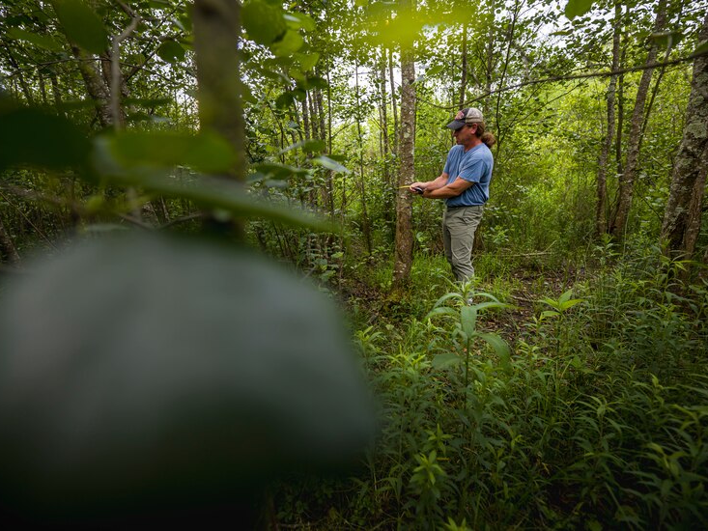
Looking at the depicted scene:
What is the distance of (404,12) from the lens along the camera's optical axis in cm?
56

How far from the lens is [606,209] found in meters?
6.61

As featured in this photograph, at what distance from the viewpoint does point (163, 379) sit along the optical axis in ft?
0.66

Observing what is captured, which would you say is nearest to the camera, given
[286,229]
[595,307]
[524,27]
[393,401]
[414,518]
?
[414,518]

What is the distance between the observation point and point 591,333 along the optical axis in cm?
257

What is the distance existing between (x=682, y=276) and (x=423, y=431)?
2382 millimetres

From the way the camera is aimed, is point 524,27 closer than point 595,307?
No

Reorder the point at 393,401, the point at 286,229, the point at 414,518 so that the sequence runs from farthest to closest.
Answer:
the point at 286,229
the point at 393,401
the point at 414,518

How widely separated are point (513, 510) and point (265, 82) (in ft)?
10.0

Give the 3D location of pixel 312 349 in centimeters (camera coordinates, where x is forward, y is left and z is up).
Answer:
(25, 3, -7)

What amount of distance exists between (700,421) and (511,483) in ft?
2.92

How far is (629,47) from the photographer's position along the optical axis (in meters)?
5.51

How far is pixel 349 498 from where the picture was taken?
5.29 feet

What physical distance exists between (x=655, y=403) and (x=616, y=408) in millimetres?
156

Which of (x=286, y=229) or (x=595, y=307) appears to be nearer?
(x=595, y=307)

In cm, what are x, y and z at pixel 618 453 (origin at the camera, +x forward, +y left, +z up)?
(156, -125, -89)

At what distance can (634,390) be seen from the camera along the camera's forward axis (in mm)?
1747

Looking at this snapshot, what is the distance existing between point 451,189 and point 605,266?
1.70 metres

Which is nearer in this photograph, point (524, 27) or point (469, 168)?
point (469, 168)

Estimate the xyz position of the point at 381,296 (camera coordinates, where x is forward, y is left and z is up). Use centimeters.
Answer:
(403, -33, -40)

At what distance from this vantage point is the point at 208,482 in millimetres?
218

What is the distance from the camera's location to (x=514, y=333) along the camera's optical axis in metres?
3.18

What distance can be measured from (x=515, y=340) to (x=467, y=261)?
1.09 metres
